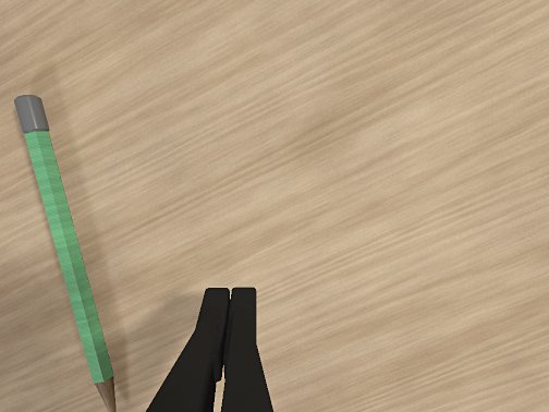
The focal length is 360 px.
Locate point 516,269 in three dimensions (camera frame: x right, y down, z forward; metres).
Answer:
(0.094, 0.025, 0.146)

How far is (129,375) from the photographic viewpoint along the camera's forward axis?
0.15 metres

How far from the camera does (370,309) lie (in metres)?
0.15

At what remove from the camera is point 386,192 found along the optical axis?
14.5cm

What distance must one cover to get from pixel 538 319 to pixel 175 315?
146 millimetres

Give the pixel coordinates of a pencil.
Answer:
[66,244]

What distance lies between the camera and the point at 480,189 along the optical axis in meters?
0.14

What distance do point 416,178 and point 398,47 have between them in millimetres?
48

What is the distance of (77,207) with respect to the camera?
0.15m

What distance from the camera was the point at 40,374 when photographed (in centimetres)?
15.4

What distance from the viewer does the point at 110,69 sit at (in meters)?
0.14

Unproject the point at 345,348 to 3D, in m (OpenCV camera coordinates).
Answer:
(0.029, 0.059, 0.150)

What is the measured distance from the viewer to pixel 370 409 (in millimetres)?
152
